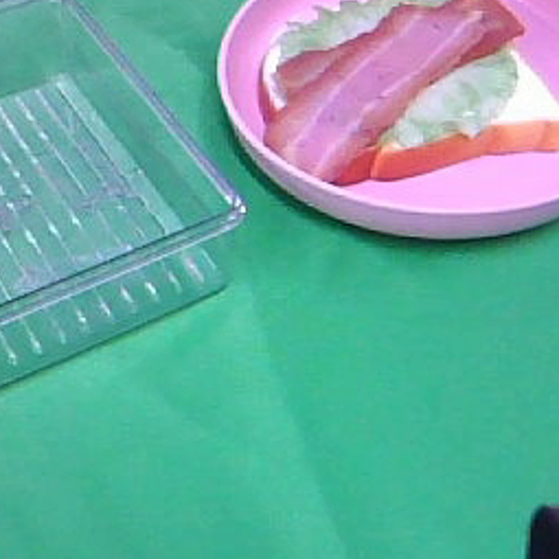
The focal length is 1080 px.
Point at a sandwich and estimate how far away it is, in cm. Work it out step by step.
Location: (400, 84)
Endpoints: (264, 107), (525, 61)
Apparent span = sqrt((525 - 264)^2 + (107 - 61)^2) = 265 px
Actual span ≈ 13.0 cm
Distance = focal length * actual span / apparent span = 1080 * 13.0 / 265 = 53.0 cm
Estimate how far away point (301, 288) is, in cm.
47.2
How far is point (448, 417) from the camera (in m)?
0.43
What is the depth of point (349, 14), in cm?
55.3
